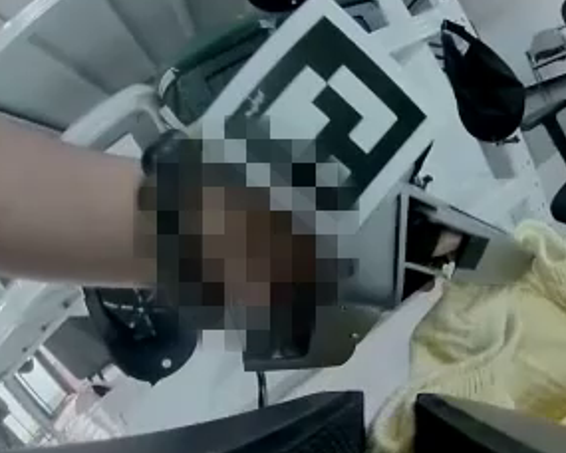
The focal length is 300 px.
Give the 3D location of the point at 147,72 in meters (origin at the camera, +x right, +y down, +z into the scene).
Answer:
(-0.474, -0.504, 0.992)

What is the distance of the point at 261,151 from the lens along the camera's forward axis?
9.9 centimetres

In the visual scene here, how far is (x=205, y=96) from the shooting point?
2.119ft

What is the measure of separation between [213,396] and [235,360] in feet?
0.310

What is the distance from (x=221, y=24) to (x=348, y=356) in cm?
74.7

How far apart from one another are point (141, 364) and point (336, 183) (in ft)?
1.684

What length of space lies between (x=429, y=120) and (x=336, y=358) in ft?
0.415

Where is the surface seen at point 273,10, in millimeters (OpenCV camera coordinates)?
(-41, -389, 507)

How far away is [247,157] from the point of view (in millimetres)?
100

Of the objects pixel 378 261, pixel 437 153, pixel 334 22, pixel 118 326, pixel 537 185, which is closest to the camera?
pixel 334 22

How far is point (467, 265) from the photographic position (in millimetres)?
124

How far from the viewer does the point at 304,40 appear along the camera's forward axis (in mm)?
91

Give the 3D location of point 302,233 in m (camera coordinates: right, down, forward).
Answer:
(0.007, 0.002, 0.105)

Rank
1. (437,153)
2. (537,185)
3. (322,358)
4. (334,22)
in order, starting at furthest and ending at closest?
(437,153) → (537,185) → (322,358) → (334,22)

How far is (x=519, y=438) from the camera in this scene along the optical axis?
0.159 feet

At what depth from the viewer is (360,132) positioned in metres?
0.096

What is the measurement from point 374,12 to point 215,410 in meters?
1.013

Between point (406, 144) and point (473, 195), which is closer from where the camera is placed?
point (406, 144)

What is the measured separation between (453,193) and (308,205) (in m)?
0.776

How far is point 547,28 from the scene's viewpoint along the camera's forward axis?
2.306 m

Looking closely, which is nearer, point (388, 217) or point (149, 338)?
point (388, 217)

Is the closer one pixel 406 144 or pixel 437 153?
pixel 406 144

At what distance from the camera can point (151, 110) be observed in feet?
2.216
